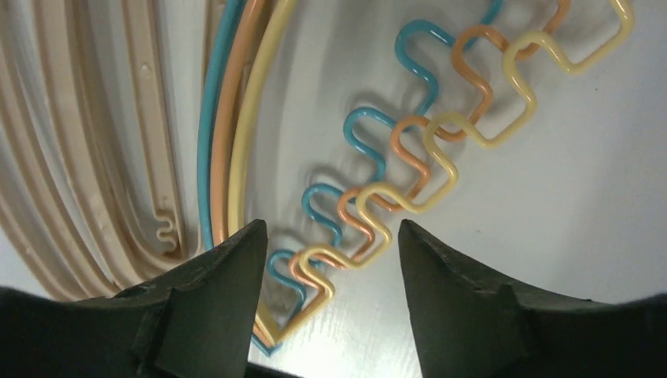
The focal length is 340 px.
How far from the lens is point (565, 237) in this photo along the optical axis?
0.181 meters

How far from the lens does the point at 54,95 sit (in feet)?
0.570

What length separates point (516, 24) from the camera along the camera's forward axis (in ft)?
0.516

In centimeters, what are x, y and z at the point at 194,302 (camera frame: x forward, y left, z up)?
(7.3, 3.1, -2.4)

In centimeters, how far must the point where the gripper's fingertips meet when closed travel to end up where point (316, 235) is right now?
6.1

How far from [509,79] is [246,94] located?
121mm

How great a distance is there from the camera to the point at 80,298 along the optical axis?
0.249 meters

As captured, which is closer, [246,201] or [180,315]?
[180,315]

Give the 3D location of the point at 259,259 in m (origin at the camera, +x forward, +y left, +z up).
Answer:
(0.135, 0.031, -0.028)

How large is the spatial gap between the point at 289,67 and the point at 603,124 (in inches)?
6.32

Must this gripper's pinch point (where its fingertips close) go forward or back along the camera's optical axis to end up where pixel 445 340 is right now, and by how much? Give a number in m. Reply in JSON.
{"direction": "back", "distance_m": 0.060}

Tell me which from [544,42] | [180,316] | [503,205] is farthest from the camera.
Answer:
[503,205]

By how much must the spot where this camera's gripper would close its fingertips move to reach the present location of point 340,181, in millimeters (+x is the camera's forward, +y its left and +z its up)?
(46, -4, 21)

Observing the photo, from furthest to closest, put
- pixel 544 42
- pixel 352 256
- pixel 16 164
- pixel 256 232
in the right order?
pixel 16 164 → pixel 352 256 → pixel 544 42 → pixel 256 232

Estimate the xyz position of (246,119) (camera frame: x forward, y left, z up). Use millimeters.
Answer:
(154, 41, 32)

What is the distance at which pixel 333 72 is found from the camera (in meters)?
0.179

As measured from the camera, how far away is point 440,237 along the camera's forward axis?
0.194 metres

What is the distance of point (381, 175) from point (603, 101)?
0.112 meters

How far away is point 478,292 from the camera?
0.240ft

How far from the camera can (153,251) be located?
224 mm

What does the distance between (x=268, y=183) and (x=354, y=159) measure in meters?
0.054

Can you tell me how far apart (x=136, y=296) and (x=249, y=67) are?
109 mm

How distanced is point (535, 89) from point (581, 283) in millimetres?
111

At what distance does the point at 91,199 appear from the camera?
0.639 feet

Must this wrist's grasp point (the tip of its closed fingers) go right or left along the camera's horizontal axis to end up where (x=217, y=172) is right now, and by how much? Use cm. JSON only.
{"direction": "left", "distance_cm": 5.6}

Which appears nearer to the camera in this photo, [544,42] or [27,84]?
[544,42]

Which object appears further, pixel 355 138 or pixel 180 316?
pixel 355 138
